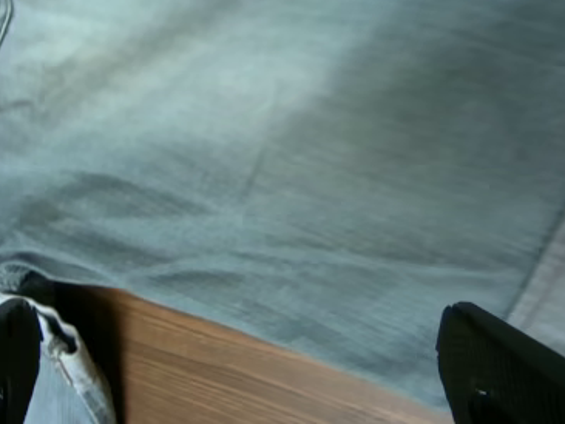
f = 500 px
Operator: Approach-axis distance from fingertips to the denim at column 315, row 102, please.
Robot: Counting only the direction the gripper points, the denim at column 315, row 102 is ahead of the jaw tips by 12.9 cm.
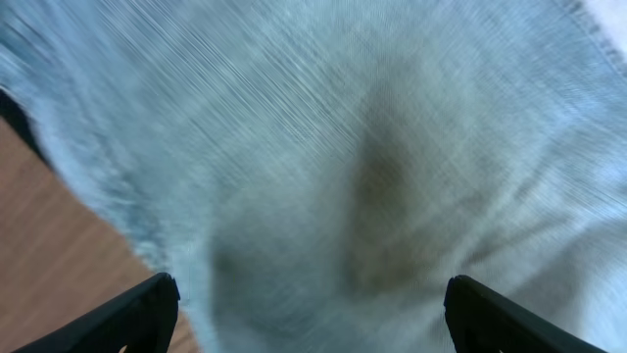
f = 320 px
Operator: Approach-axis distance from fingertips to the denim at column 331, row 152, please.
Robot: Counting only the direction the gripper points, the denim at column 331, row 152 is ahead of the jaw tips by 6.1 cm.
